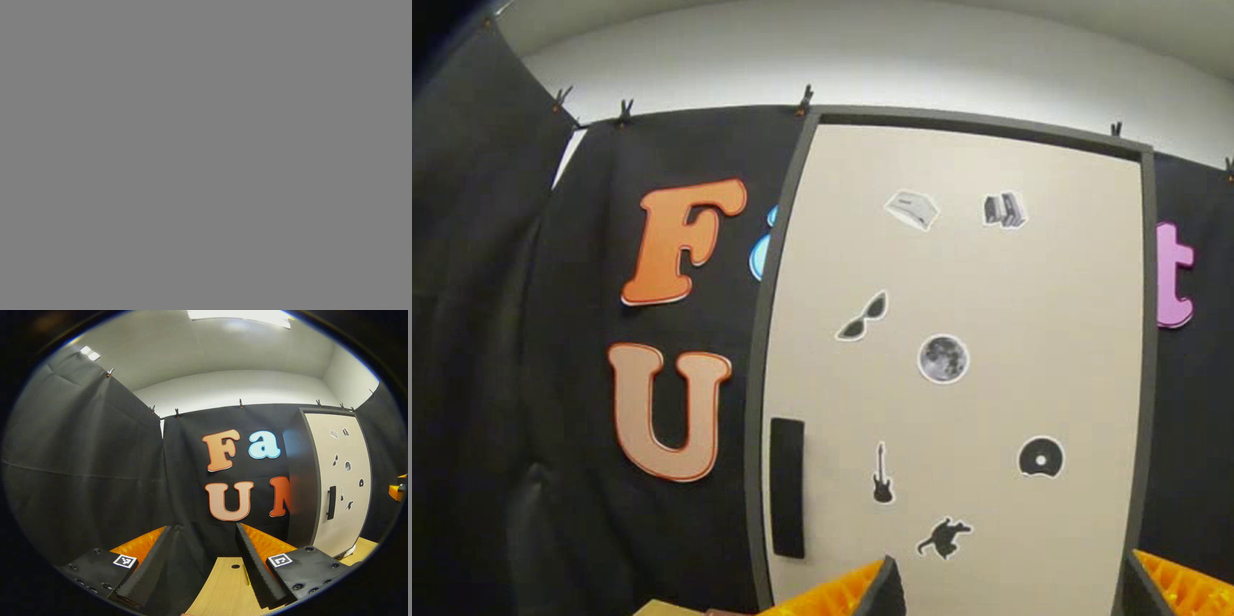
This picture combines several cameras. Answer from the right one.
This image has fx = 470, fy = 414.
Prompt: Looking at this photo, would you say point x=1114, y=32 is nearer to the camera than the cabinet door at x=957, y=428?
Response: no

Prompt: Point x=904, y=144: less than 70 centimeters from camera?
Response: yes

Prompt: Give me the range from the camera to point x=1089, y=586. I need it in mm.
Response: around 335 millimeters

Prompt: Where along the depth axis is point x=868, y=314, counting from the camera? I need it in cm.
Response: around 43.5 centimeters

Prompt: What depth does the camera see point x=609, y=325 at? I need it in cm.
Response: around 106.9 centimeters

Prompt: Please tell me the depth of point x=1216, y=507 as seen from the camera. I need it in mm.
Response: around 683 millimeters

